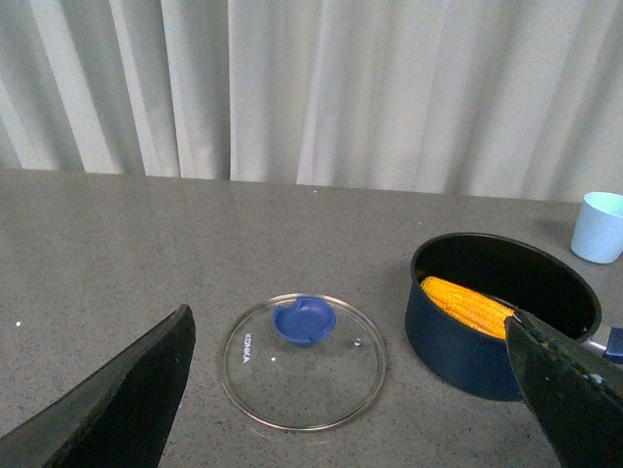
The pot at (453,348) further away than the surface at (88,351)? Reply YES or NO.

NO

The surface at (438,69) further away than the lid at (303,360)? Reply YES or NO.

YES

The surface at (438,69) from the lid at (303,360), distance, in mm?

About 500 mm.

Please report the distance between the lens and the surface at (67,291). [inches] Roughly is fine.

Its depth is about 19 in.

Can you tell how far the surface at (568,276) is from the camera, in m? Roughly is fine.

That's 0.38 m.

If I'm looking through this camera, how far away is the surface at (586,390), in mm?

The surface at (586,390) sits about 74 mm away.

